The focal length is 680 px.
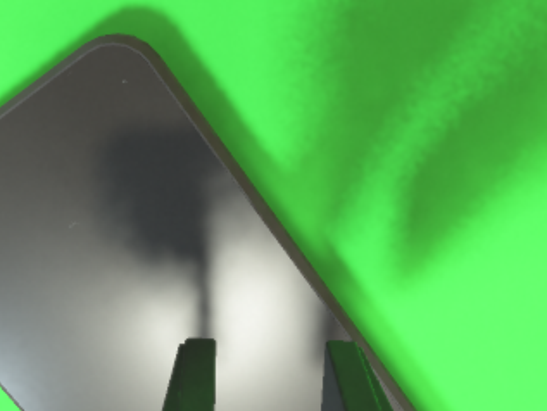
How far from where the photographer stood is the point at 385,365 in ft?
0.54

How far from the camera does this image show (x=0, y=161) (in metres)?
0.14

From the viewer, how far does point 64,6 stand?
0.449ft

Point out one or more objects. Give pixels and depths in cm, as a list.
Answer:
- phone (125,270): 14.6 cm

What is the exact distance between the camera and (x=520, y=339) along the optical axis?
16.4 centimetres

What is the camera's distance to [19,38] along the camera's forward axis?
0.454 ft
